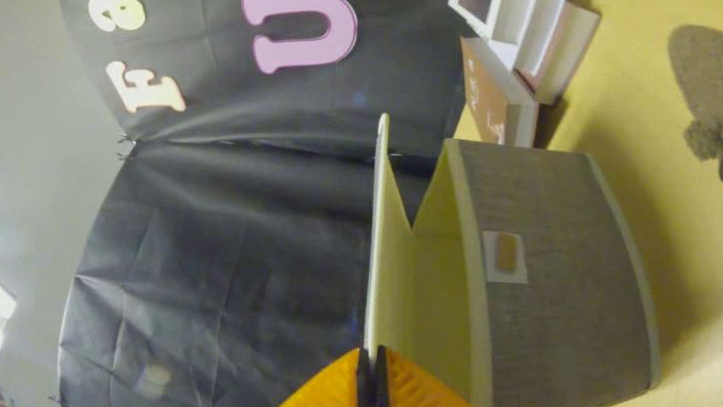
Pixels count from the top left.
From the lens, the spot at pixel (217, 215) is about 98.0 centimetres away.
The photo places the spot at pixel (533, 312) at a depth of 16.2 centimetres.
Comparing the spot at pixel (322, 32) and the spot at pixel (335, 388), the more distant object is the spot at pixel (322, 32).
The distance from the camera to the spot at pixel (356, 279) comes out to 87.2 centimetres.
In camera coordinates, the spot at pixel (238, 253) has a depth of 91.2 centimetres.
